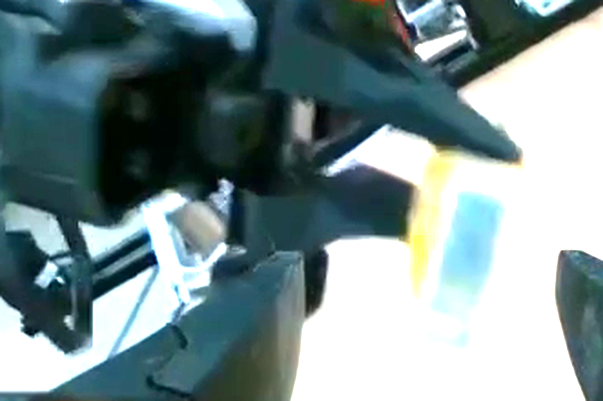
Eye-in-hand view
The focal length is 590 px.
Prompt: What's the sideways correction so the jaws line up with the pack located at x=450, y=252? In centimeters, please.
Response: right: 0.9 cm

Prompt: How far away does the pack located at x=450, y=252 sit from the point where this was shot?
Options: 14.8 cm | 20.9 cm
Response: 14.8 cm

